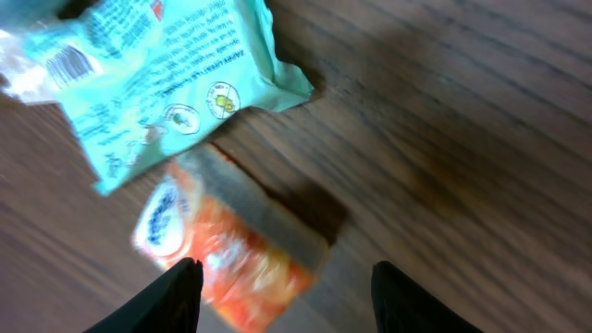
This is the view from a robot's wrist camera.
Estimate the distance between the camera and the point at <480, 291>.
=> Its depth is about 12.0 cm.
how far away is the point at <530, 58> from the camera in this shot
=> Depth: 9.7 cm.
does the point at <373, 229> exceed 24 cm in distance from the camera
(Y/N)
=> N
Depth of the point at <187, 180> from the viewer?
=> The depth is 11.5 cm.
